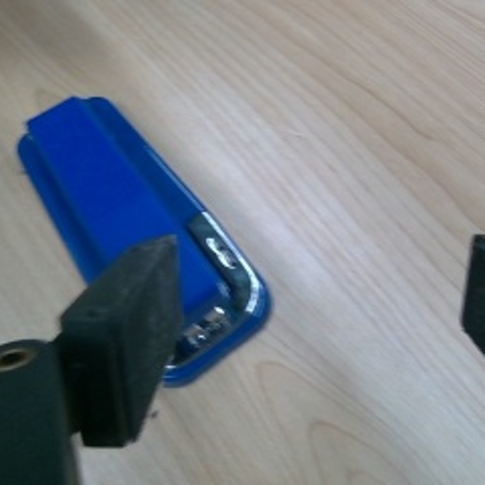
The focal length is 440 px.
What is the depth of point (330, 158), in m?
0.21
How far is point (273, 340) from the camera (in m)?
0.17
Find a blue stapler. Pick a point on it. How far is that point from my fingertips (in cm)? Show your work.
Where the fingertips would meet: pixel (322, 267), depth ≈ 11.2 cm
Blue stapler: pixel (118, 199), depth ≈ 16.3 cm
Forward = object depth - fingertip depth = 16.3 - 11.2 = 5.1 cm
Right of the fingertips ≈ -7.2 cm
Down from the fingertips ≈ -2.3 cm
Straight-line distance = sqrt(forward^2 + right^2 + down^2) = sqrt(5.1^2 + (-7.2)^2 + (-2.3)^2) = 9.1 cm
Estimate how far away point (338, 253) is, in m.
0.19
